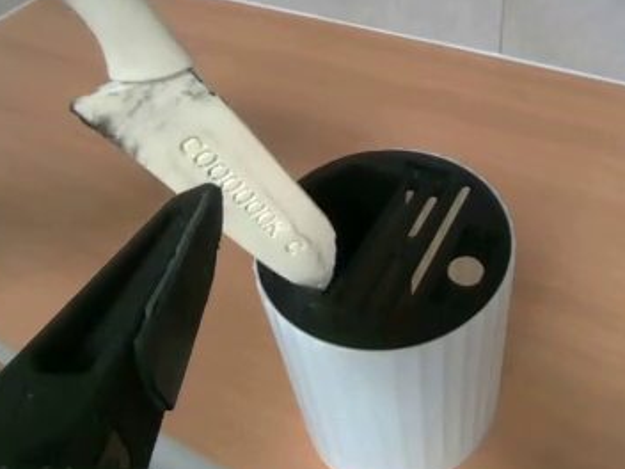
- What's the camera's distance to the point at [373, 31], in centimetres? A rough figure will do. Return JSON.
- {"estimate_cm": 82}
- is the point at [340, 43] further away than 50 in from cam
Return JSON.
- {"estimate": false}
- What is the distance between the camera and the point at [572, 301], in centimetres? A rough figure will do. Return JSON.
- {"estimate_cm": 50}
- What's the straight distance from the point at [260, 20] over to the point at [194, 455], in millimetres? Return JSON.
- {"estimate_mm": 656}
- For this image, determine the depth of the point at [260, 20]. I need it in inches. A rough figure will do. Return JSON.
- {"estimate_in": 35}
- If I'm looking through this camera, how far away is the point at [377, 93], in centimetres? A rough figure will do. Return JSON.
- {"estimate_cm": 75}
